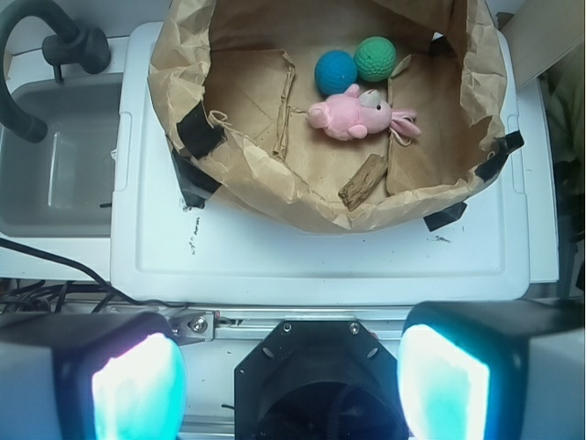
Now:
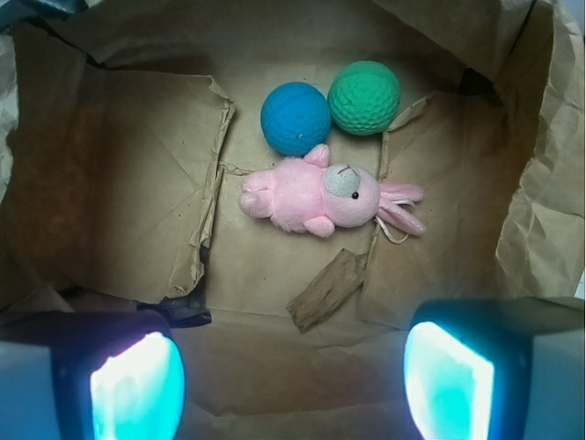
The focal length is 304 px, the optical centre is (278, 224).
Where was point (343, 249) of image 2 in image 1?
[371, 154]
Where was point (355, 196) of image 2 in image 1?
[379, 108]
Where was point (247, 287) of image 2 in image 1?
[310, 184]
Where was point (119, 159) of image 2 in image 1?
[217, 107]
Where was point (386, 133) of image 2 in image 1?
[390, 78]
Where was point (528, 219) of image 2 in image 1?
[471, 80]
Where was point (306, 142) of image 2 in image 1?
[345, 81]
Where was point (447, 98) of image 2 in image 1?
[422, 59]
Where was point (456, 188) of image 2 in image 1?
[435, 112]
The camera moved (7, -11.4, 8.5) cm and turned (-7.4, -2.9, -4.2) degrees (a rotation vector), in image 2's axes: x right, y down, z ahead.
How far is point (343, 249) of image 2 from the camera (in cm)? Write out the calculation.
In image 1: (371, 154)
Lens distortion: small
With the camera's turn undone = (371, 154) rotated by (7.4, 2.9, 4.2) degrees = (399, 118)
Parallax in y = 118 - 249 = -131 px
Pixels from centre = 118 - 224 = -106 px
Depth = (focal length * move down - pixels from centre * move ahead) / parallax = (304 * (-11.4) - (-106) * 8.5) / (-131) = (-3465.6 - (-901)) / (-131) = -2564.6 / (-131) = 19.6 cm
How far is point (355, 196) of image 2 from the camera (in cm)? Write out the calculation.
In image 1: (379, 108)
Lens distortion: small
With the camera's turn undone = (379, 108) rotated by (7.4, 2.9, 4.2) degrees = (414, 67)
Parallax in y = 67 - 196 = -129 px
Pixels from centre = 67 - 224 = -157 px
Depth = (focal length * move down - pixels from centre * move ahead) / parallax = (304 * (-11.4) - (-157) * 8.5) / (-129) = (-3465.6 - (-1334.5)) / (-129) = -2131.1 / (-129) = 16.5 cm
